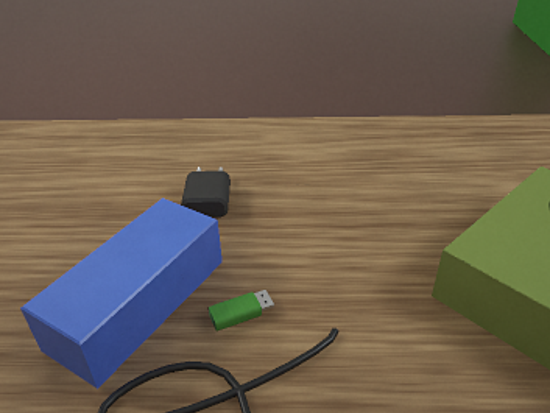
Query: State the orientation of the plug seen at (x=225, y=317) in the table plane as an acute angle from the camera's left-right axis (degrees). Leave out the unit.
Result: 24
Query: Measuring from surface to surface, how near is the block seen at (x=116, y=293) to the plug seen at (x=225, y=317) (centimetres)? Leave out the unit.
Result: 2
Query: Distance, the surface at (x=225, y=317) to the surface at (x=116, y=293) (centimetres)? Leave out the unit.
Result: 7
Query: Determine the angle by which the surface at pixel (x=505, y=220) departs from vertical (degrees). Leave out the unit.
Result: 90
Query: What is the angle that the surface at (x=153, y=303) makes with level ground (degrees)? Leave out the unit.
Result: 90
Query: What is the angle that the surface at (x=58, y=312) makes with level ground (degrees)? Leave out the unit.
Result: 0
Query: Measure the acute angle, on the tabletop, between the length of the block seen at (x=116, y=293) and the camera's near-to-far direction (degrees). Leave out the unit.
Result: 32
